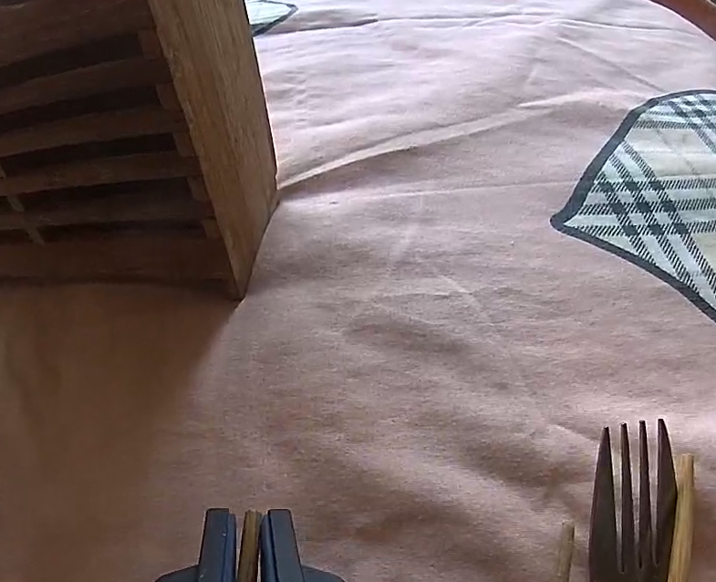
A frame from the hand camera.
(1) So how far away from us is point 393,10 in this picture? (Unit: m) Leave out the unit.
Solution: 0.372
(2) Compute the norm of the vector from point 393,10 to point 91,198. (Unit: m) Leave out the unit.
Solution: 0.295
(3) Checking: how far is point 429,188 from my camera right now? (Unit: m) Leave out the unit.
Solution: 0.219
(4) I wonder if point 306,525 is further away from the camera than point 523,54.
Solution: No.
